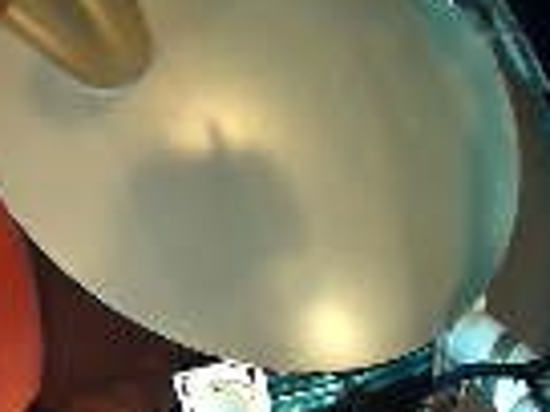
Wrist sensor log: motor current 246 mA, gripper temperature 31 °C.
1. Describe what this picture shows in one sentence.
A blurry close view shows a pale, rounded surface with a dark shadow and a bright glare on it, with a tan object at the top left, a red-orange shape at the left edge and cables along the bottom right.
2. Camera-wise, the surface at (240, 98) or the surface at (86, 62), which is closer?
surface at (86, 62)
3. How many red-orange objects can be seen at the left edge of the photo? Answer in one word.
One
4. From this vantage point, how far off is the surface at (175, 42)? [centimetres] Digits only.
33.7
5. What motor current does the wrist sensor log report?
The motor current is 246 mA.
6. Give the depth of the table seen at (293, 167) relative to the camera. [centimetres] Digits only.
37.0
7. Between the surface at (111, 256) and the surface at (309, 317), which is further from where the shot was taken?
surface at (309, 317)
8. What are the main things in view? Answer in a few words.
Pale round surface, tan rounded object, red-orange object, white square tag, cables
